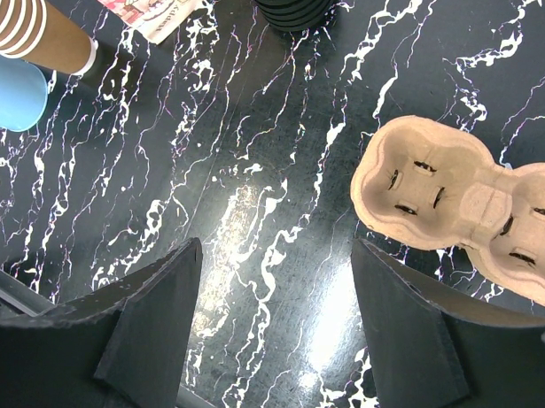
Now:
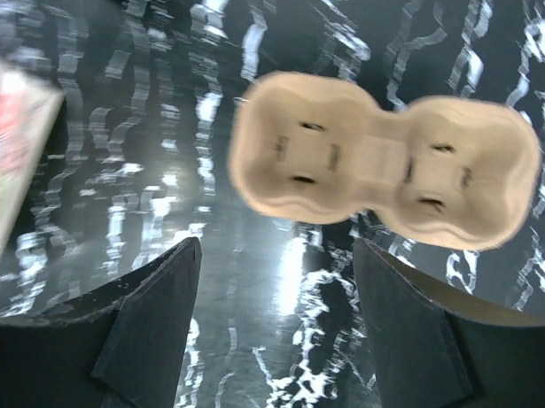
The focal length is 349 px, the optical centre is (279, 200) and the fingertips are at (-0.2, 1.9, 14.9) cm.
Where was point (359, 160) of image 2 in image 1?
[466, 200]
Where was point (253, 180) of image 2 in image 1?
[367, 197]
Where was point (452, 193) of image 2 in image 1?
out of view
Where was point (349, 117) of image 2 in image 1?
[461, 164]
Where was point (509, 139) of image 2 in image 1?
out of view
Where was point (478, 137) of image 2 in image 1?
out of view
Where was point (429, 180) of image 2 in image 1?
[524, 238]
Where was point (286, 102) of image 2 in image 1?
[410, 140]
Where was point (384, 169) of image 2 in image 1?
[487, 214]
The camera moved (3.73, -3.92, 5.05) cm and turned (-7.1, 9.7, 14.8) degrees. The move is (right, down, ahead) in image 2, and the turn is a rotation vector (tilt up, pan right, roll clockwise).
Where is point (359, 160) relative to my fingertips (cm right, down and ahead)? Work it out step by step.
Match in image 1: (466, 200)
Lens distortion: small
Corrected for the turn = (466, 200) rotated by (7.1, -9.7, -14.8) degrees = (387, 120)
Disparity in y = 120 − 160 = -40 px
Pixels from centre = 120 − 200 = -80 px
Depth = (focal length × move down − pixels from centre × move ahead) ÷ disparity = (349 × (-3.92) − (-80) × 5.05) ÷ (-40) = (-1368.08 − (-404)) ÷ (-40) = -964.08 ÷ (-40) = 24.1 cm
Right of the camera = (x − centre x) × depth ÷ focal length = (359 − 279) × 24.1 ÷ 349 = 5.5 cm
Down from the camera = (y − centre y) × depth ÷ focal length = (160 − 200) × 24.1 ÷ 349 = -2.8 cm
From the fingertips = (right, down, depth) − fingertips = (5.5, -2.8, 24.1) − (-0.2, 1.9, 14.9) = (5.7, -4.7, 9.2) cm
Between the fingers? no
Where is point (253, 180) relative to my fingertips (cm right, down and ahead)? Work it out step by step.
Match in image 1: (367, 197)
Lens distortion: small
Corrected for the turn = (367, 197) rotated by (7.1, -9.7, -14.8) degrees = (298, 140)
Disparity in x = 298 − 253 = 45 px
Pixels from centre = 298 − 279 = 19 px
Depth = (focal length × move right − pixels from centre × move ahead) ÷ disparity = (349 × 3.73 − 19 × 5.05) ÷ 45 = (1301.77 − 95.95) ÷ 45 = 1205.82 ÷ 45 = 26.8 cm
Right of the camera = (x − centre x) × depth ÷ focal length = (253 − 279) × 26.8 ÷ 349 = -2.0 cm
Down from the camera = (y − centre y) × depth ÷ focal length = (180 − 200) × 26.8 ÷ 349 = -1.5 cm
From the fingertips = (right, down, depth) − fingertips = (-2.0, -1.5, 26.8) − (-0.2, 1.9, 14.9) = (-1.8, -3.4, 11.9) cm
Between the fingers? no
